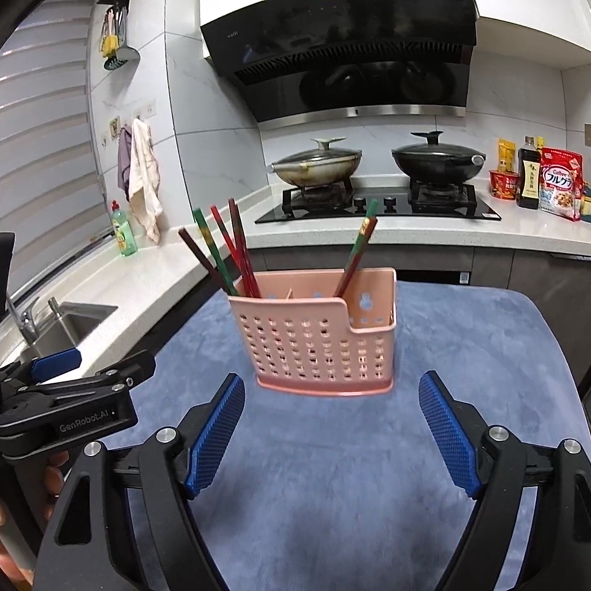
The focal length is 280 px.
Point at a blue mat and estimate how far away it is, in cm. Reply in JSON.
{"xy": [330, 500], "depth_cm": 23.5}
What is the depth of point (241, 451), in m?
0.288
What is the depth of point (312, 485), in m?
0.251
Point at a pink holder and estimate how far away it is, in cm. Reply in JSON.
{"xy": [319, 334], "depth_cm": 30.0}
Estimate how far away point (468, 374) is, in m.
0.350
